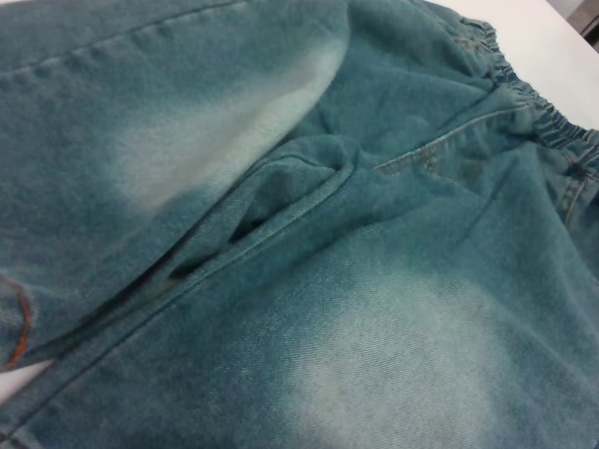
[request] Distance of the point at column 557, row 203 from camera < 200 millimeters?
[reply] no
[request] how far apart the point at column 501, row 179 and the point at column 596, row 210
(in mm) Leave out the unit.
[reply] 106
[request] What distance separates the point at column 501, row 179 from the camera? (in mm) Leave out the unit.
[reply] 424
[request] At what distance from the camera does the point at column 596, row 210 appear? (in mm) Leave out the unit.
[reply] 477
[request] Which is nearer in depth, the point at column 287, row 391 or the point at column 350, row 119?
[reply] point at column 287, row 391
